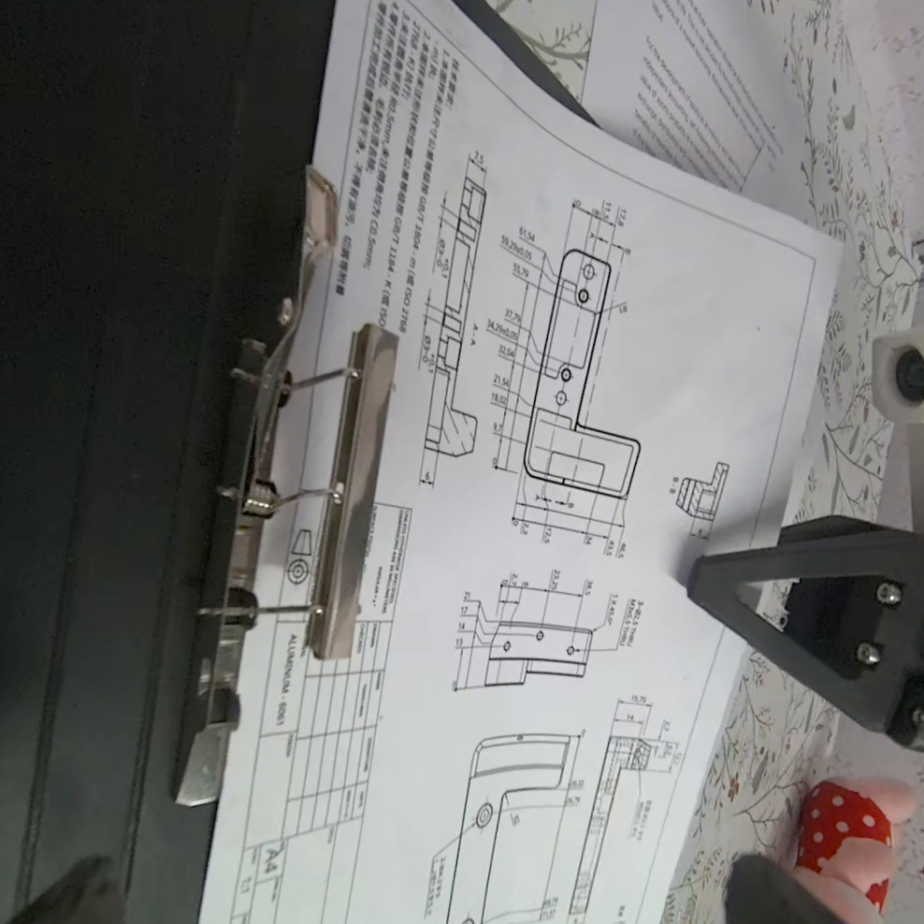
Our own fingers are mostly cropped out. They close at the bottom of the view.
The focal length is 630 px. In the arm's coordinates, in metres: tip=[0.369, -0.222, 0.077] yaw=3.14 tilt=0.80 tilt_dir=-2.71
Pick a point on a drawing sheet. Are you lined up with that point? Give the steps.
Drawing sheet: at (462, 783)
Spot straight below the gripper: (223, 737)
Gap right in the image ≈ 0.083 m
Gap up in the image ≈ -0.045 m
Image right, in the arm's axes = (cos(yaw), sin(yaw)) = (cos(3.14), sin(3.14)) = (-1.000, 0.002)
Image up, in the arm's axes = (-sin(yaw), cos(yaw)) = (-0.002, -1.000)
Move = gap right * image right + gap up * image up = 0.083 * (-1.000, 0.002) + (-0.045) * (-0.002, -1.000) = (-0.083, 0.045) m
Target = tip + move = (0.369, -0.222) + (-0.083, 0.045) = (0.286, -0.177) m
Length of the move = sqrt((-0.083)^2 + 0.045^2) = 0.094 m
Lined up (within 0.02 m)? 0.094 >= 0.02, so no
